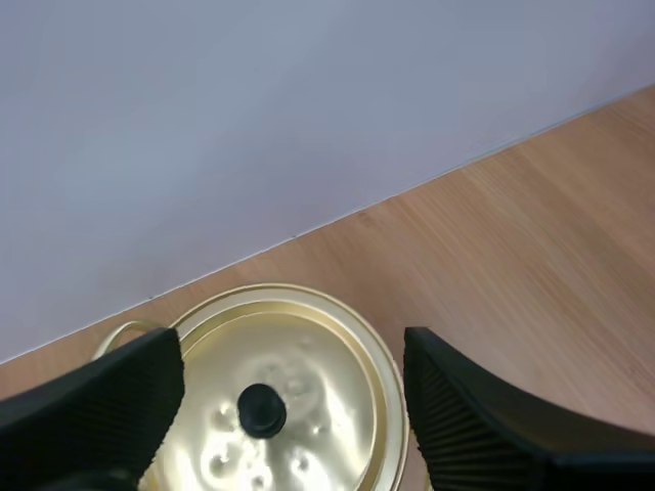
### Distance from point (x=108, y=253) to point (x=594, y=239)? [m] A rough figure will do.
0.44 metres

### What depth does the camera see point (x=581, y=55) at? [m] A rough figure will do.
0.40 metres

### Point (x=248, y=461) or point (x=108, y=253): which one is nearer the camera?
point (x=248, y=461)

